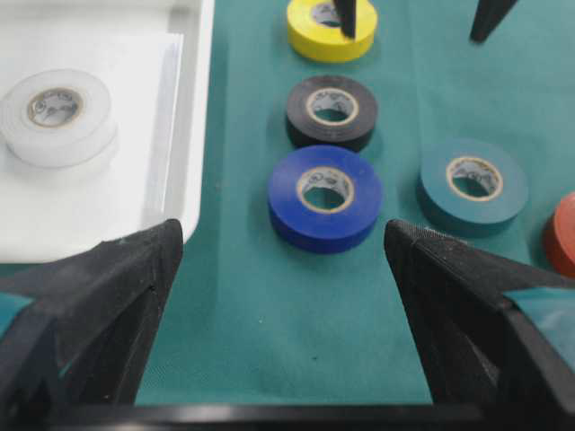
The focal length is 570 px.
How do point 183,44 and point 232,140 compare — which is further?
point 183,44

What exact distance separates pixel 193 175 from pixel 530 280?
0.826ft

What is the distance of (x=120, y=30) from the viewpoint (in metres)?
0.472

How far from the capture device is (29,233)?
36.0 cm

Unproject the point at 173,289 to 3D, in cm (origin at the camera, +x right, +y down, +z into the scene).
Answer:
(-6.3, 4.7, 34.0)

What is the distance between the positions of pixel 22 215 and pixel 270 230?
160 millimetres

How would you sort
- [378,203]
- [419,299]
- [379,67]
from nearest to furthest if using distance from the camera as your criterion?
[419,299]
[378,203]
[379,67]

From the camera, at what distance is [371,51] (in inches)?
18.54

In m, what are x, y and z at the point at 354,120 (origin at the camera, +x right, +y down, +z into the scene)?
(0.053, -0.064, 0.402)

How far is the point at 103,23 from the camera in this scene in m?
0.476

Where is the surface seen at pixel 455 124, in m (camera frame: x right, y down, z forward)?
(0.132, -0.065, 0.427)

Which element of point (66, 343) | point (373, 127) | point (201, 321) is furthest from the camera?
point (373, 127)

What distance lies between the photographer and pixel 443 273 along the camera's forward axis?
0.403 feet

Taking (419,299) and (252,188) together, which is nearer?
(419,299)

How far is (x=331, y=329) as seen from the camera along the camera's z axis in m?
0.330

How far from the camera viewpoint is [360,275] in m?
0.351

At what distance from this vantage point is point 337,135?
39.3 centimetres

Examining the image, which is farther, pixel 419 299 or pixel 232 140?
pixel 232 140

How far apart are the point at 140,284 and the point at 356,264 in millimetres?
242

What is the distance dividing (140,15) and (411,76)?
23.3cm

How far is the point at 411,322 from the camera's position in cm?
14.5

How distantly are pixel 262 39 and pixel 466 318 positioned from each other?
40.1 cm
